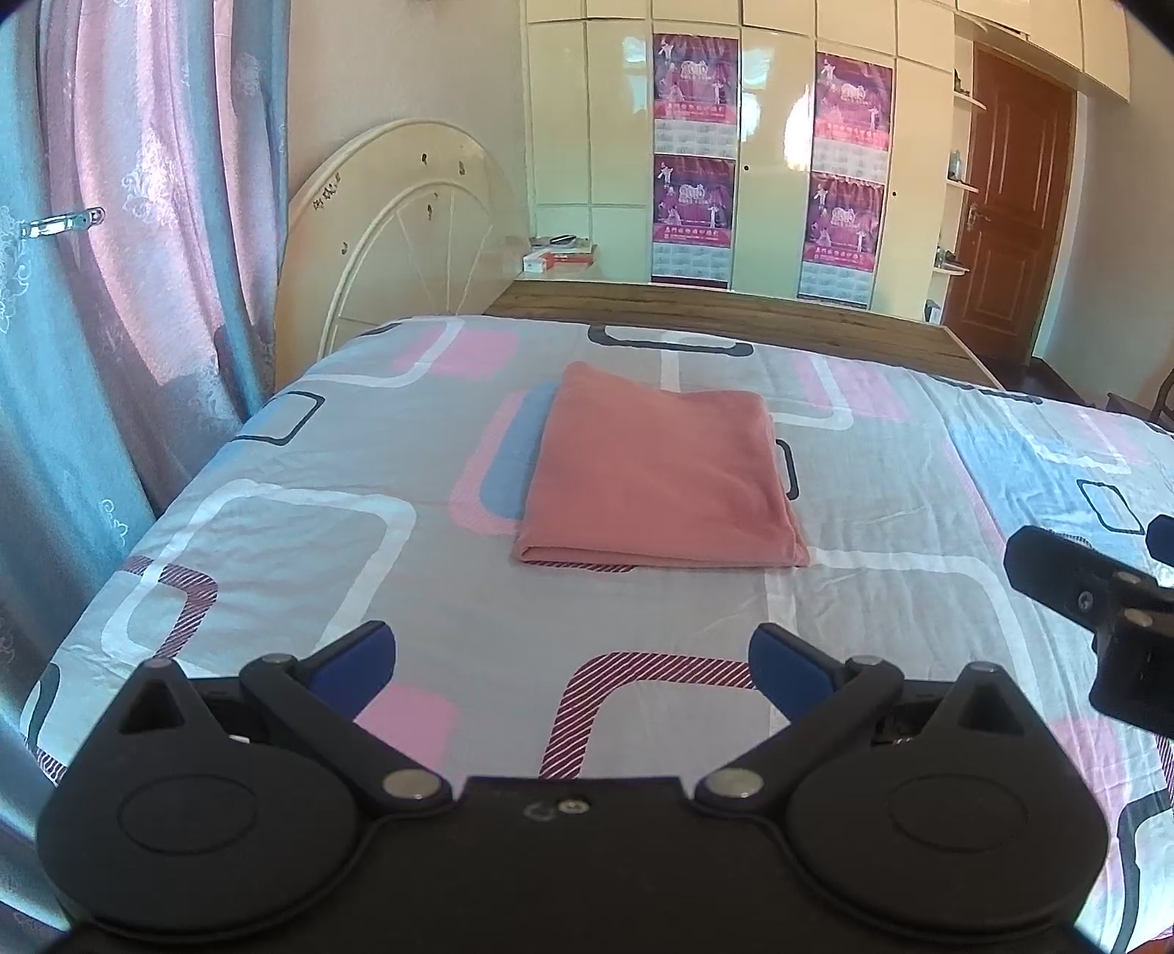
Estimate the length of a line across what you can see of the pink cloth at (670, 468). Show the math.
Physical size ≈ 23.3 cm
Edge pixels: (537, 460), (780, 476)
Size in the image = √((780 − 537)² + (476 − 460)²) = 244 px
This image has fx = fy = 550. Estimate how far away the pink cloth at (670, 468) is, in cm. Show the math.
Depth = focal length × physical size / size in the image = 550 × 23.3 / 244 = 52.5 cm
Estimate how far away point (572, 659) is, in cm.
39.0
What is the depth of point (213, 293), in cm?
68.5
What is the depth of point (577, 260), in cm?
243.0
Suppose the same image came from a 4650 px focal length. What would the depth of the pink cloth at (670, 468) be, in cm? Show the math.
Depth = focal length × physical size / size in the image = 4650 × 23.3 / 244 = 444.0 cm
